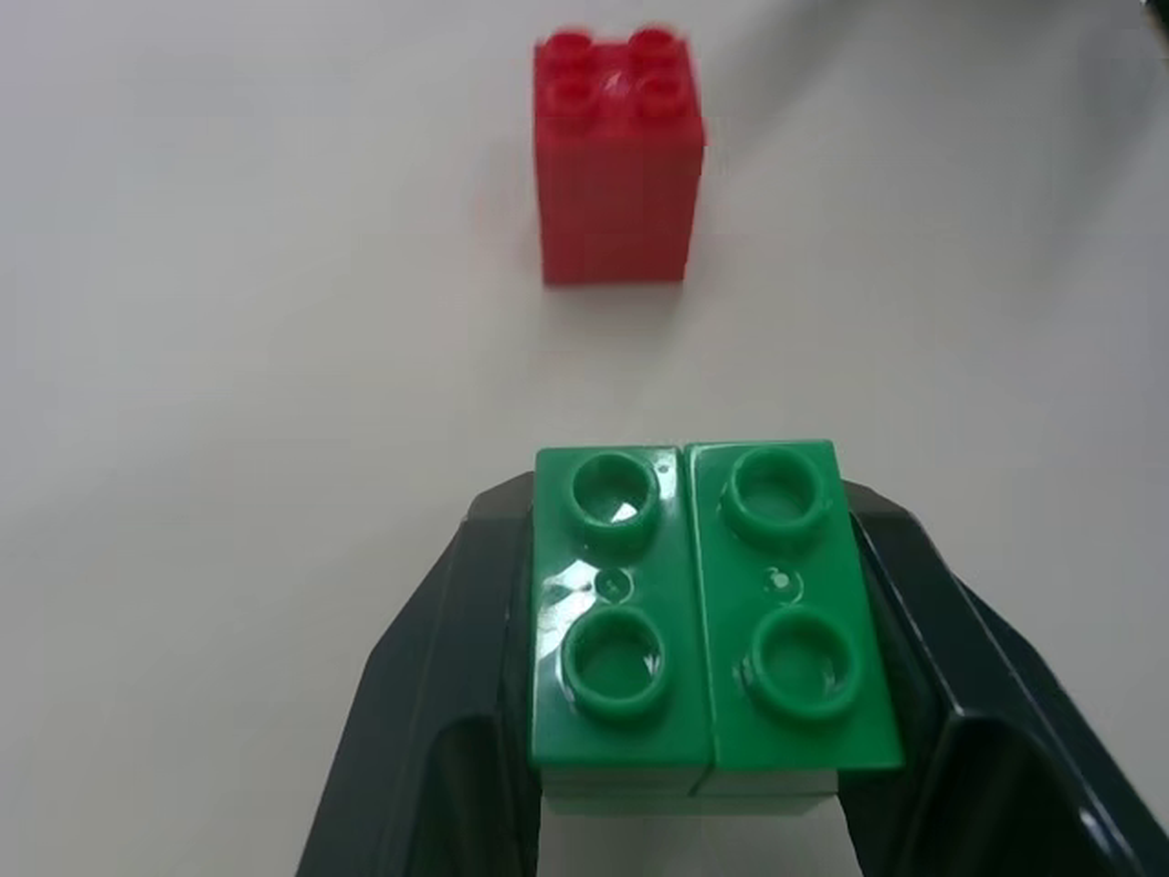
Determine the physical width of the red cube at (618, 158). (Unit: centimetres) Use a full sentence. The red cube at (618, 158) measures 3.1cm across.
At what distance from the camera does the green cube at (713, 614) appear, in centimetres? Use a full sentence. Along the camera's viewing axis, the green cube at (713, 614) is 6.8cm out.
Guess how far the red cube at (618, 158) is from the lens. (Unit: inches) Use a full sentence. Seen from the camera, the red cube at (618, 158) lies at a depth of 5.2in.
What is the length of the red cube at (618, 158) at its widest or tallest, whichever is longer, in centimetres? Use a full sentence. The estimated length of the red cube at (618, 158) is 4.8cm.
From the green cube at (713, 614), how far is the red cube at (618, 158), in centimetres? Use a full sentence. The real-world distance between the green cube at (713, 614) and the red cube at (618, 158) is approximately 9.5cm.
